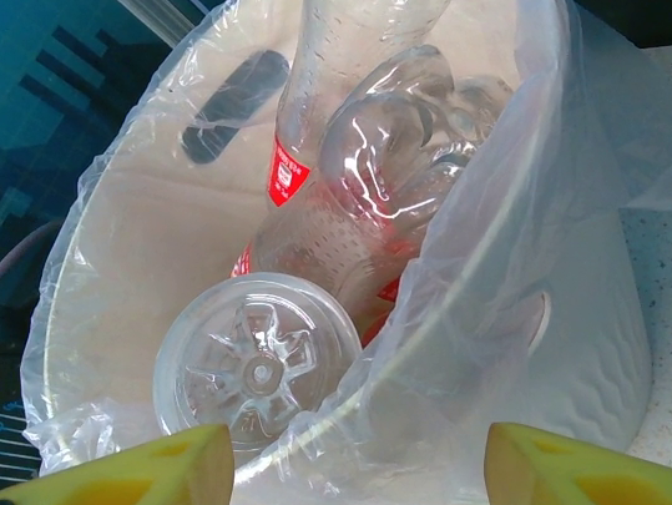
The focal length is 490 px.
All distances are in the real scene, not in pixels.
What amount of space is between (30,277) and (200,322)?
705 mm

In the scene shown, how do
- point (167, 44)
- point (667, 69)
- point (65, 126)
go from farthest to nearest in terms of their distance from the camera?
point (167, 44) → point (65, 126) → point (667, 69)

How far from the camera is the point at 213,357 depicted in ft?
0.535

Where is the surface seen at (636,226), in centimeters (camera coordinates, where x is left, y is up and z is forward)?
(-24.1, 2.1, 38.2)

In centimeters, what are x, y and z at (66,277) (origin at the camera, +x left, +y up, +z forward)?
(14.1, -1.3, 25.7)

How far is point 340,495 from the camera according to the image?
124mm

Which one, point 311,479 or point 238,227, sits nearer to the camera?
point 311,479

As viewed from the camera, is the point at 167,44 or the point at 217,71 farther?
the point at 167,44

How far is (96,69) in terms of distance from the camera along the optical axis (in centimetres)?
75.6

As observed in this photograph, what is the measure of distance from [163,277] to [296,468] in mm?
207

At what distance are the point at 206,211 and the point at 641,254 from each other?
32.7cm

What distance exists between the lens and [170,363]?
0.533ft

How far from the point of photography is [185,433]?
0.085 metres

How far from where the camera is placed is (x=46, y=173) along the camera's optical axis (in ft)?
2.403

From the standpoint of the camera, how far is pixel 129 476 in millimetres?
70

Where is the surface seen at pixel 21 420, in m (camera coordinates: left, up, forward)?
(0.489, -0.262, 0.759)

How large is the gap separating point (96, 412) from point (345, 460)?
0.117 metres

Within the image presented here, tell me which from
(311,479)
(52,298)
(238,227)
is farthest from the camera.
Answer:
(238,227)

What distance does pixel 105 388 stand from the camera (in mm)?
234

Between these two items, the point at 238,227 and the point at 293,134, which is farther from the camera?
the point at 238,227

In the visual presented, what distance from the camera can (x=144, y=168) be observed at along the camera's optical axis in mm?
306

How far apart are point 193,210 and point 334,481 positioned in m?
0.238
